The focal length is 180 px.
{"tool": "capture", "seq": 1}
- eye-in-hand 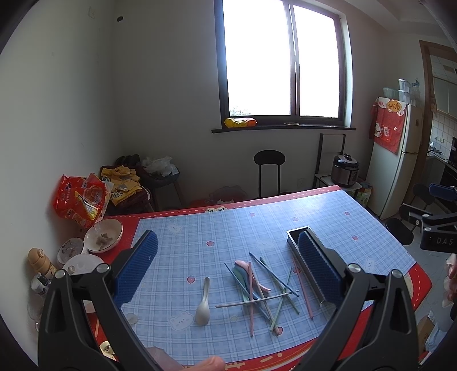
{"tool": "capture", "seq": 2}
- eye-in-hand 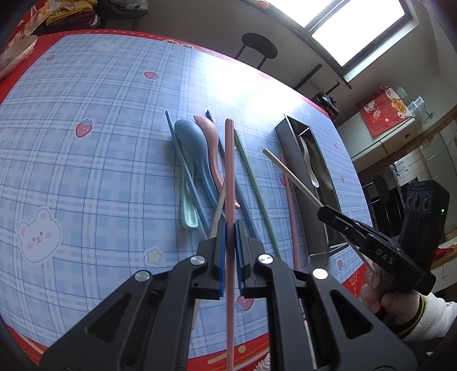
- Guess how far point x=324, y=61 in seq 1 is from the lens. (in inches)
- 51.4 inches
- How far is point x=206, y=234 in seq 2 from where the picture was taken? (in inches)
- 7.3 inches
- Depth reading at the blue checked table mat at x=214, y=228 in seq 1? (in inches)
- 26.2 inches
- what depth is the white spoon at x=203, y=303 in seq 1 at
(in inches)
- 15.1 inches
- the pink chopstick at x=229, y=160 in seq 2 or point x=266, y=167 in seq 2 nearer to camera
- the pink chopstick at x=229, y=160 in seq 2
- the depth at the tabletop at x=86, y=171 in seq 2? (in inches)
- 5.7 inches
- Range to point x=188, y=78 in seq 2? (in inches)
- 11.5 inches
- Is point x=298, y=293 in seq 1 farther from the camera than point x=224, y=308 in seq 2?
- yes
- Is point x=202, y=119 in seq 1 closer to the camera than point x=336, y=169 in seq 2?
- no
